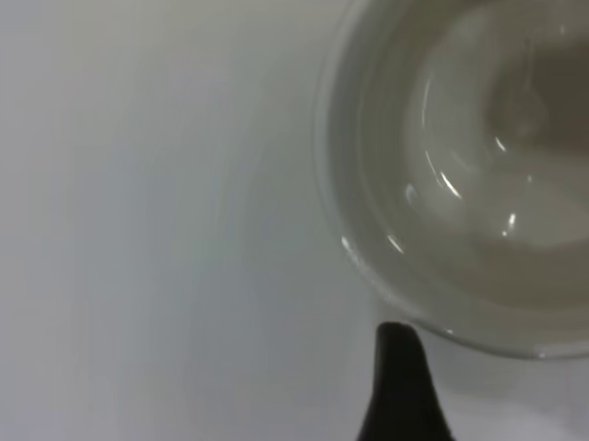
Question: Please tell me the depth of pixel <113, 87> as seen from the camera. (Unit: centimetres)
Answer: 26.2 centimetres

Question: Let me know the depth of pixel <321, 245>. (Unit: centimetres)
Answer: 23.1 centimetres

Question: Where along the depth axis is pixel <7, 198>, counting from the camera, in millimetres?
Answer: 297 millimetres

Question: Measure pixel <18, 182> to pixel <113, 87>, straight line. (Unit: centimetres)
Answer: 7.4 centimetres

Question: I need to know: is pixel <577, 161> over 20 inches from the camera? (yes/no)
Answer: no

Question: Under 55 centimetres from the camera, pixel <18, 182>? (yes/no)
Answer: yes

